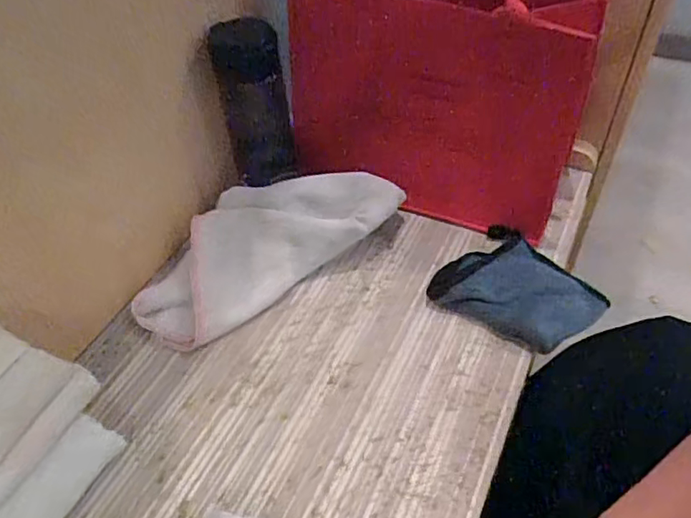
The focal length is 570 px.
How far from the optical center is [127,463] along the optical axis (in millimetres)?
476

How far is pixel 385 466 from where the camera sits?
1.515 feet

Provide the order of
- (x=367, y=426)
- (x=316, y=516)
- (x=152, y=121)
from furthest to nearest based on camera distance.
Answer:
(x=152, y=121), (x=367, y=426), (x=316, y=516)

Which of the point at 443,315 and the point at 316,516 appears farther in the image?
the point at 443,315

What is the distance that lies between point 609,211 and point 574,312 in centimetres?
97.9

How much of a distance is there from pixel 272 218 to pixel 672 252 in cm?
121.3

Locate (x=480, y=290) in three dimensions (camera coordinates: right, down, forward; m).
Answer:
(0.133, 0.031, 0.564)

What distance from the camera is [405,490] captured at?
17.66 inches

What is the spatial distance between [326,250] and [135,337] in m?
0.21

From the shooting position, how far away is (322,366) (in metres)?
0.53

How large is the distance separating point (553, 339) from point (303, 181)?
11.91 inches

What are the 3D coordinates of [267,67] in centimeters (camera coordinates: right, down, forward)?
(-8.3, -20.3, 60.6)

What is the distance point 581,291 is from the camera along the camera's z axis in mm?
555

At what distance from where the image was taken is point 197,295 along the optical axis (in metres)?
0.58

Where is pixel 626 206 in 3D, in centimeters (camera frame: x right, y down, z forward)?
(68.6, -12.9, 139.6)

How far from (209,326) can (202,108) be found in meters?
0.24

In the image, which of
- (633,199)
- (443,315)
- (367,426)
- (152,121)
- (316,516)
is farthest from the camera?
(633,199)

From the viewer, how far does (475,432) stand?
0.48m

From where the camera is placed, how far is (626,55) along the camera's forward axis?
597 millimetres

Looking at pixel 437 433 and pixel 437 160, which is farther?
pixel 437 160

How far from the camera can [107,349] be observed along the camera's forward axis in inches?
22.42

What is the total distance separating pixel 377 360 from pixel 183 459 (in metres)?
0.19

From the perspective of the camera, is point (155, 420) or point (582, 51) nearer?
point (155, 420)
